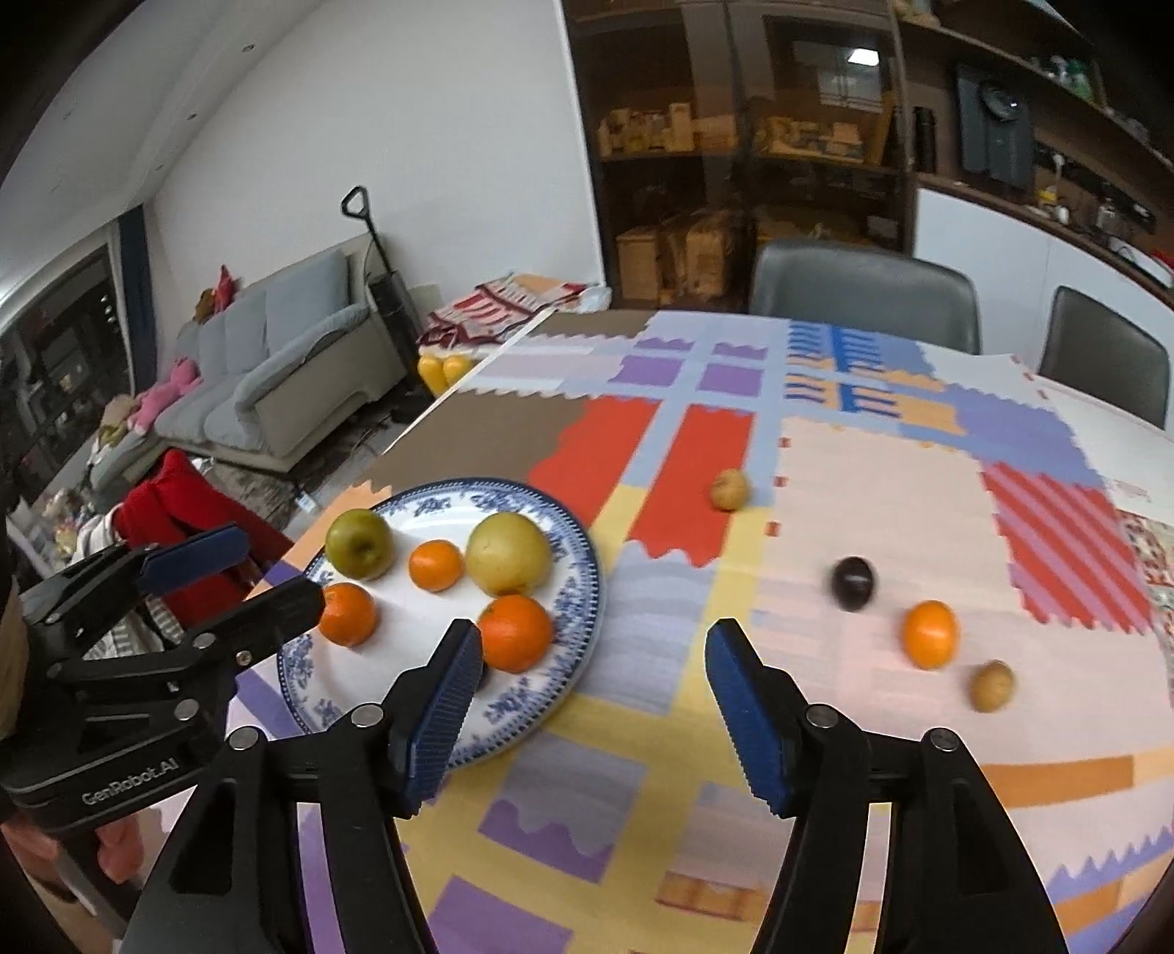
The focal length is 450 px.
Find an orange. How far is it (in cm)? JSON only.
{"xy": [515, 627], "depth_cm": 20.6}
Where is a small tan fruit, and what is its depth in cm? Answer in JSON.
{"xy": [731, 488], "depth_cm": 28.0}
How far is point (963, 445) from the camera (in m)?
0.309
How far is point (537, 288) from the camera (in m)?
1.436
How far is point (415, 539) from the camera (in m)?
0.304
